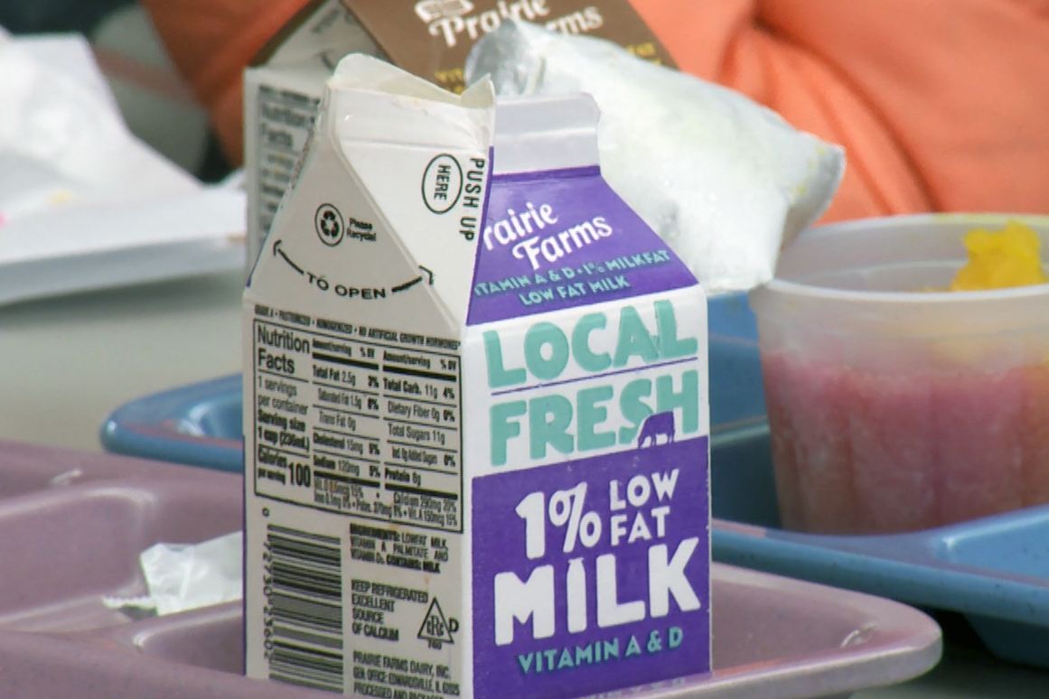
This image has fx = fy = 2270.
How far is the spot at pixel x=344, y=400 from me, looking through this camera? No need to be exact.
Answer: 0.37 metres
I'm checking: the nutrition facts panel at x=358, y=423 further than 0.1 metres from the camera? Answer yes or no.
Answer: Yes
The spot at pixel x=463, y=302 — depth? No need to be exact.
Answer: 0.35 metres
Give the depth of the spot at pixel x=514, y=241 relative to the camera. No need to be exact.
Answer: 0.36 metres
